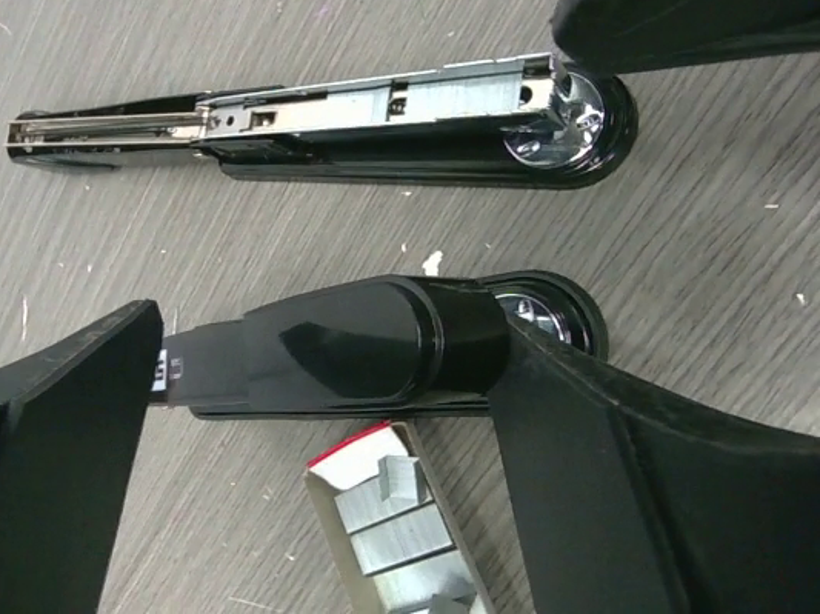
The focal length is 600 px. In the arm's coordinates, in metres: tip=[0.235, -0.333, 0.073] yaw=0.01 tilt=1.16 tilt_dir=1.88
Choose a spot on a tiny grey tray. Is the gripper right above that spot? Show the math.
Tiny grey tray: at (331, 514)
Going straight down, the gripper lands at: (319, 315)
Gap right in the image ≈ -0.035 m
Gap up in the image ≈ -0.064 m
Image right, in the arm's axes = (cos(yaw), sin(yaw)) = (cos(0.01), sin(0.01)) = (1.000, 0.010)
Image up, in the arm's axes = (-sin(yaw), cos(yaw)) = (-0.010, 1.000)
Move = gap right × image right + gap up × image up = -0.035 × (1.000, 0.010) + (-0.064) × (-0.010, 1.000) = (-0.034, -0.064) m
Goal = tip + move = (0.235, -0.333) + (-0.034, -0.064) = (0.201, -0.397) m
Distance to move = √((-0.034)² + (-0.064)²) = 0.072 m
Lined up (within 0.02 m)? 0.072 ≥ 0.02, so no
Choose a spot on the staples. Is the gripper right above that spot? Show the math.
Staples: at (396, 553)
Going straight down, the gripper lands at: (319, 315)
Gap right in the image ≈ -0.009 m, ignoring height (the point only appears right of the landing spot because of the viewpoint)
Gap up in the image ≈ -0.071 m
Image right, in the arm's axes = (cos(yaw), sin(yaw)) = (cos(0.01), sin(0.01)) = (1.000, 0.010)
Image up, in the arm's axes = (-sin(yaw), cos(yaw)) = (-0.010, 1.000)
Move = gap right × image right + gap up × image up = -0.009 × (1.000, 0.010) + (-0.071) × (-0.010, 1.000) = (-0.008, -0.071) m
Goal = tip + move = (0.235, -0.333) + (-0.008, -0.071) = (0.227, -0.404) m
Distance to move = √((-0.008)² + (-0.071)²) = 0.071 m
Lined up (within 0.02 m)? 0.071 ≥ 0.02, so no
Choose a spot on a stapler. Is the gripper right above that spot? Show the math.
Stapler: at (359, 159)
Going straight down, the gripper lands at: (319, 315)
Gap right in the image ≈ -0.014 m, ignoring height (the point only appears right of the landing spot because of the viewpoint)
Gap up in the image ≈ 0.055 m
Image right, in the arm's axes = (cos(yaw), sin(yaw)) = (cos(0.01), sin(0.01)) = (1.000, 0.010)
Image up, in the arm's axes = (-sin(yaw), cos(yaw)) = (-0.010, 1.000)
Move = gap right × image right + gap up × image up = -0.014 × (1.000, 0.010) + 0.055 × (-0.010, 1.000) = (-0.015, 0.055) m
Goal = tip + move = (0.235, -0.333) + (-0.015, 0.055) = (0.220, -0.278) m
Distance to move = √((-0.015)² + 0.055²) = 0.057 m
Lined up (within 0.02 m)? 0.057 ≥ 0.02, so no
